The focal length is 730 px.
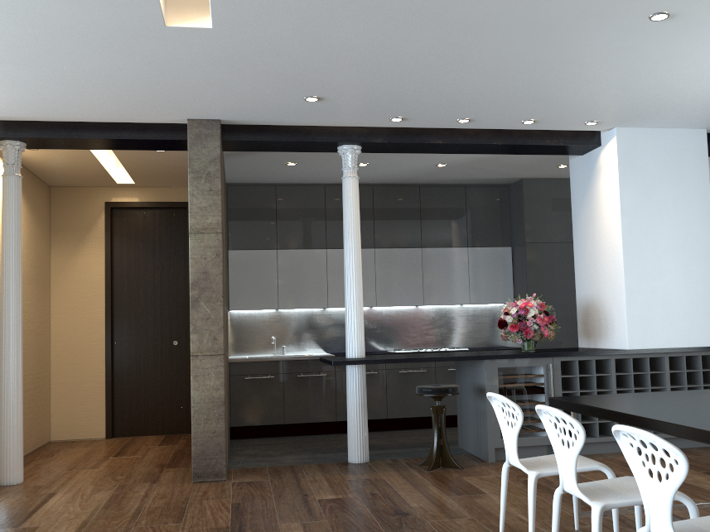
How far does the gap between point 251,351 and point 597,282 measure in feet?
13.9

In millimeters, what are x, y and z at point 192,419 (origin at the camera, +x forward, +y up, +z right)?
(5968, -1251, -1317)

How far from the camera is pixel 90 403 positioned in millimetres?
8634

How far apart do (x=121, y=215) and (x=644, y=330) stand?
6.06m

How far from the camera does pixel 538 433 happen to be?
6473mm

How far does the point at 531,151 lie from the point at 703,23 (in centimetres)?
282

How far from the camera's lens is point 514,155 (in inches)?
309

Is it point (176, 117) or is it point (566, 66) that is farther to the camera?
point (176, 117)

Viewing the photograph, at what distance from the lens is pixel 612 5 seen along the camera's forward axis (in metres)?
4.18

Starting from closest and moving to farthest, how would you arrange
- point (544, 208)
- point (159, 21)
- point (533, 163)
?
point (159, 21)
point (533, 163)
point (544, 208)

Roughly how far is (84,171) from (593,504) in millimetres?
6664

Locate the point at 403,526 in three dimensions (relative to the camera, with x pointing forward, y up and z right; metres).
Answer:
(4.41, -1.58, 0.29)

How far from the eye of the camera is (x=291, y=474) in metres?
6.14

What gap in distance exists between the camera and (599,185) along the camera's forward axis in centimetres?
712

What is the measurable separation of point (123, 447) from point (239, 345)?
184 centimetres

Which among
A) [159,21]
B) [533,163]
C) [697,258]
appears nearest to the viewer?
[159,21]

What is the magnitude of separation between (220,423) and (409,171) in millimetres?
3859

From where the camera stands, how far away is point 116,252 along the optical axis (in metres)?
8.91

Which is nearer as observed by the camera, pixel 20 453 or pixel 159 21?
pixel 159 21

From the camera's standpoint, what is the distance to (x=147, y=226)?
900 cm

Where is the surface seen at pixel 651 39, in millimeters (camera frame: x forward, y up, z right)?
(4696, 1454, 1900)

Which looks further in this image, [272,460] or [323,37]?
[272,460]

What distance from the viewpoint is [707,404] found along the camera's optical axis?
3948 mm
